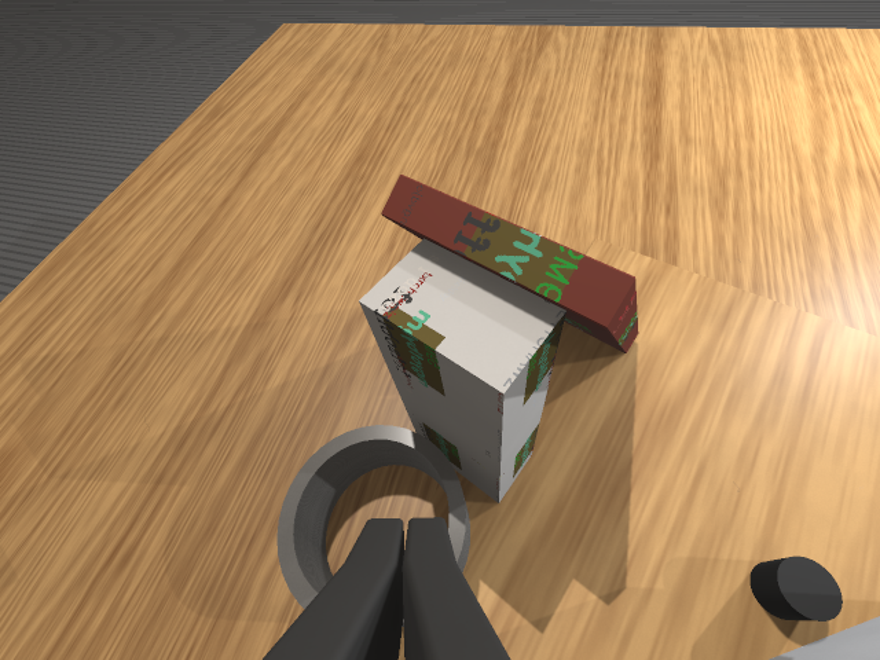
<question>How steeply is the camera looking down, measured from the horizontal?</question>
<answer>56 degrees</answer>
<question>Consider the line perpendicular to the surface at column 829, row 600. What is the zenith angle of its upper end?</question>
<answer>0 degrees</answer>
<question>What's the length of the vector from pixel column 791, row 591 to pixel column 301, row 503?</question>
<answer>9.1 inches</answer>
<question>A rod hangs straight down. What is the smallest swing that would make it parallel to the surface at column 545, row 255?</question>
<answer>57 degrees</answer>
